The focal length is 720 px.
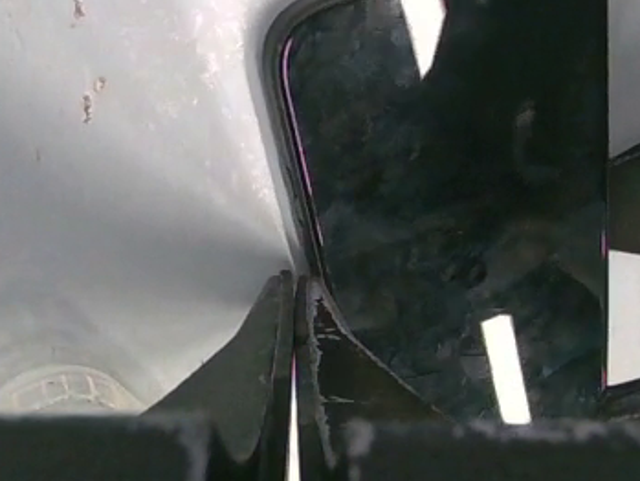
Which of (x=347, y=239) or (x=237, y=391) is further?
(x=347, y=239)

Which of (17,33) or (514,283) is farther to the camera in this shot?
(514,283)

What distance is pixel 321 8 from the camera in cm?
12.2

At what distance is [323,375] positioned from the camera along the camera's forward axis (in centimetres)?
9.3

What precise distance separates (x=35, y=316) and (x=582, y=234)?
0.12 metres

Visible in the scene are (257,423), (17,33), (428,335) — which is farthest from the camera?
(428,335)

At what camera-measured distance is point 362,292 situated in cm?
14.8

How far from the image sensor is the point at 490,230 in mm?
156

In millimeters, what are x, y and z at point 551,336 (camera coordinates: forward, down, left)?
(176, 23, -56)

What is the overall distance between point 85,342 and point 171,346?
1.7cm

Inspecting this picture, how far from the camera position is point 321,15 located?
4.80 inches

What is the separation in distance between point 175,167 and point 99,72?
22mm

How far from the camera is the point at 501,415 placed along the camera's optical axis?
0.587 feet

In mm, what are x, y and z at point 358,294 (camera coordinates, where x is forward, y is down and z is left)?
(148, 11, -8)

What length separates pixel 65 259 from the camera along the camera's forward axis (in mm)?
127

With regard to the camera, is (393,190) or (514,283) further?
(514,283)

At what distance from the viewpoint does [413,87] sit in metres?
0.14

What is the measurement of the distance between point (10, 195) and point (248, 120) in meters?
0.04

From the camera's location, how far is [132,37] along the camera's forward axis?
117mm

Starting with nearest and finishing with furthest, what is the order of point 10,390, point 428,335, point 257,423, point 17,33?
point 257,423
point 17,33
point 10,390
point 428,335

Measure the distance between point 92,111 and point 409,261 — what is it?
70 mm

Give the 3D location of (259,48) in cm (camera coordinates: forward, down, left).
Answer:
(12.8, -3.5, 1.1)
